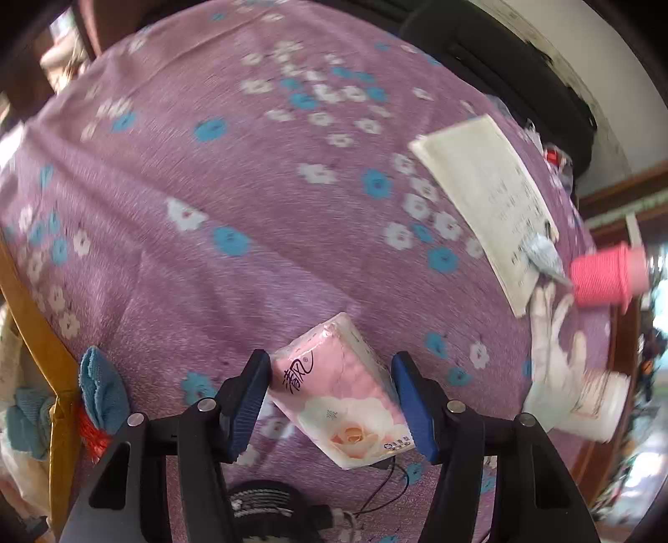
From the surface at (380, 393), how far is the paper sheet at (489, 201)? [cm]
21.9 cm
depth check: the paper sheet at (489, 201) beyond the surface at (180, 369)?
Yes
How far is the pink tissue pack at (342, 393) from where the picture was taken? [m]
0.105 m
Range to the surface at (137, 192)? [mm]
124 mm
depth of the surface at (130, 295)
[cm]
11.9 cm
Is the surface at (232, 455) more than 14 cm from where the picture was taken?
No
